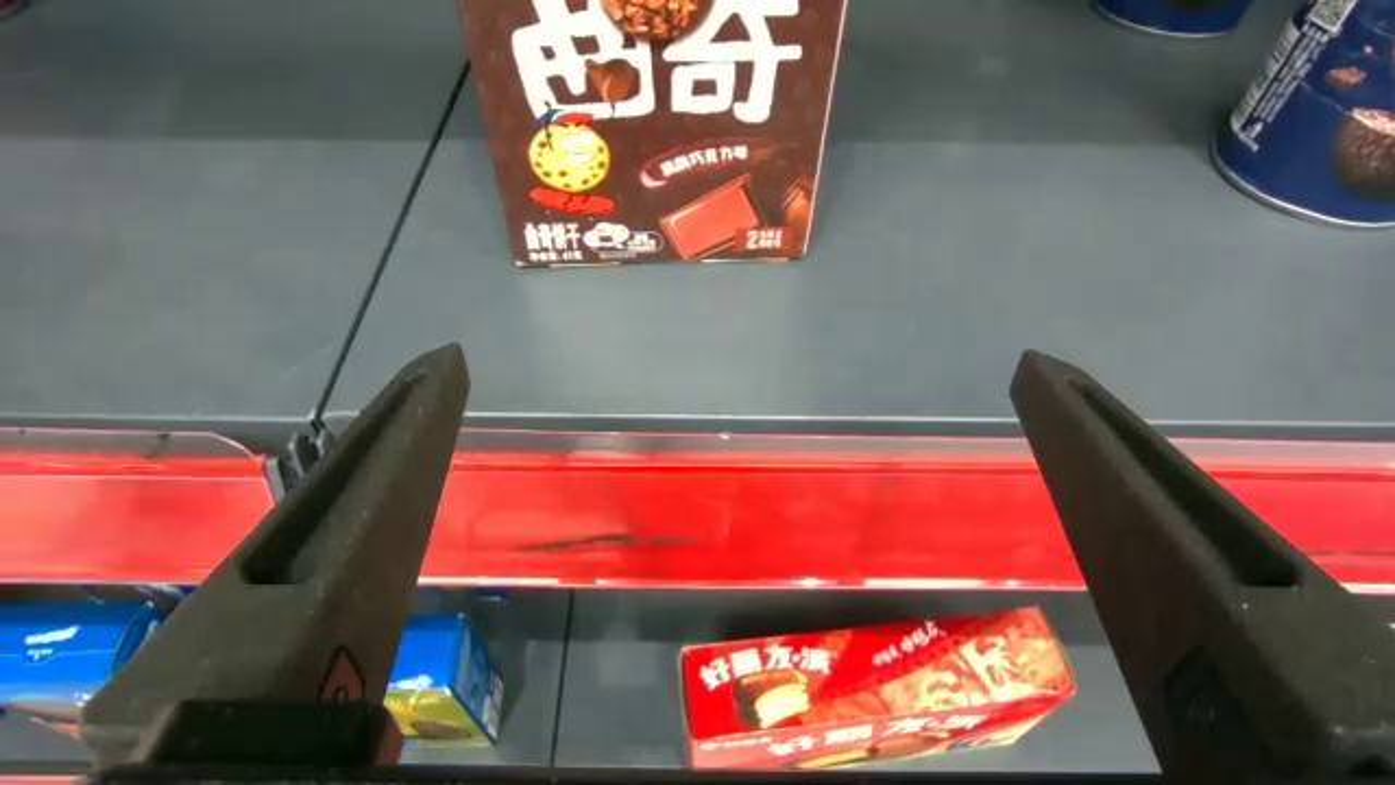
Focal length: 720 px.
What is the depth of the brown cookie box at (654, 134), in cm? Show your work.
Actual span ~ 8.9 cm
Edge pixels: (487, 134), (827, 134)
Apparent span = 827 - 487 = 340 px
Distance from the camera = focal length * actual span / apparent span = 720 * 8.9 / 340 = 18.8 cm
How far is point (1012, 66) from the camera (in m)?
0.29
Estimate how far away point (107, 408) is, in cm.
19.0
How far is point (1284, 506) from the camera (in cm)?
18.2
